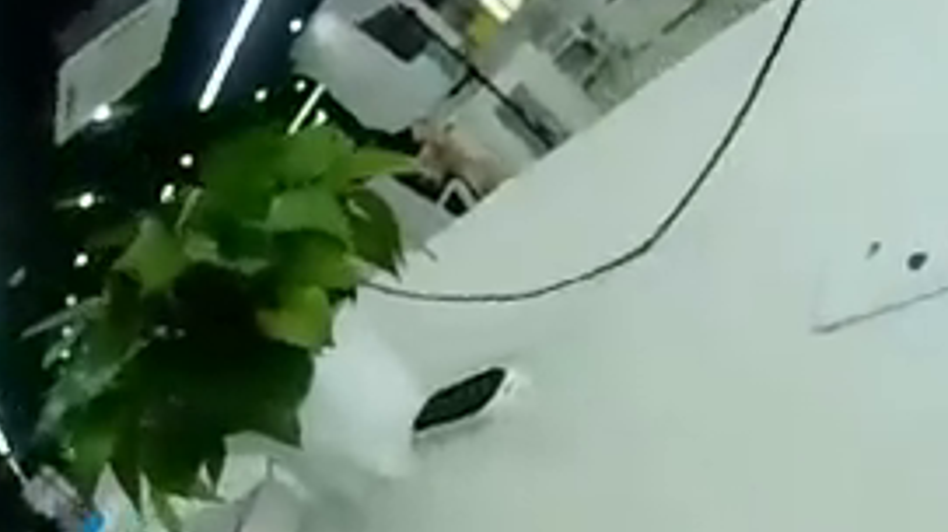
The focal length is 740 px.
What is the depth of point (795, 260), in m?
0.365
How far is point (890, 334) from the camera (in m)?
0.261
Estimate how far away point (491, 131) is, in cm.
434.3
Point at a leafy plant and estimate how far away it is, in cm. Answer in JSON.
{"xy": [197, 341], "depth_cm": 53.1}
